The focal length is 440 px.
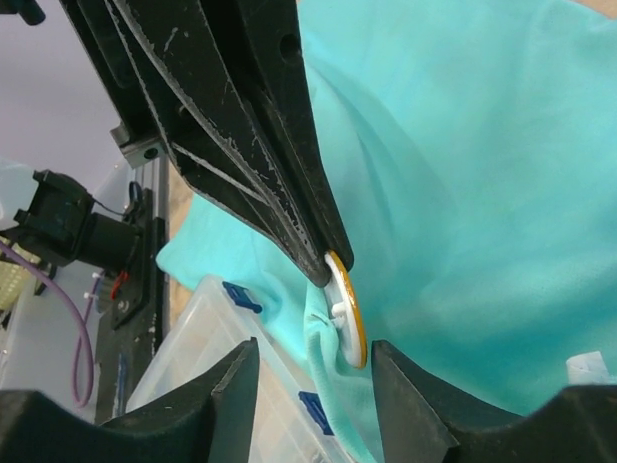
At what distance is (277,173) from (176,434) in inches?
3.82

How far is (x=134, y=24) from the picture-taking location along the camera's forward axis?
0.12 meters

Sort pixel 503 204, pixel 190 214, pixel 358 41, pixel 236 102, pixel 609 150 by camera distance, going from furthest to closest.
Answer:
pixel 190 214 → pixel 358 41 → pixel 503 204 → pixel 609 150 → pixel 236 102

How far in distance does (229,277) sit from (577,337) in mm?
286

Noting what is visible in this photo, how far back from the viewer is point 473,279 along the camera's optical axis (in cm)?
21.6

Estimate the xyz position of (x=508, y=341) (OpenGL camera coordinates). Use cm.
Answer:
(9.0, -4.9, -19.0)

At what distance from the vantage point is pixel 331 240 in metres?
0.16

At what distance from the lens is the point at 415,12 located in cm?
34.2

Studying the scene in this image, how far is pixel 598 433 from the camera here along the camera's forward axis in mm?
33

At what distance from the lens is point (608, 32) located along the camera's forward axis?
0.21 metres

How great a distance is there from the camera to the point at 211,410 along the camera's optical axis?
81mm

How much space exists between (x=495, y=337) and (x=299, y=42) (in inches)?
5.93

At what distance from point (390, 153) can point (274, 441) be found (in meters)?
0.20

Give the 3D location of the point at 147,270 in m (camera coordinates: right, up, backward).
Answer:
(-0.189, -0.046, -0.514)

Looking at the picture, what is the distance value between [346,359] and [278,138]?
8.1 centimetres

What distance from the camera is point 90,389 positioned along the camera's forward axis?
0.47m

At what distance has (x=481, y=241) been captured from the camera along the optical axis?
22.4cm

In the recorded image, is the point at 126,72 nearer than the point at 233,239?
Yes

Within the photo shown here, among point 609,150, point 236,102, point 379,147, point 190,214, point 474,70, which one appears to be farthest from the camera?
point 190,214

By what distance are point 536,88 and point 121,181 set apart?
0.69 m

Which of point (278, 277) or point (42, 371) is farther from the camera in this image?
point (42, 371)

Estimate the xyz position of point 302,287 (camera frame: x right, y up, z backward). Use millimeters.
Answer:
(-4, -39, -301)

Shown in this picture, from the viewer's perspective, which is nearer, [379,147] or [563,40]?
[563,40]
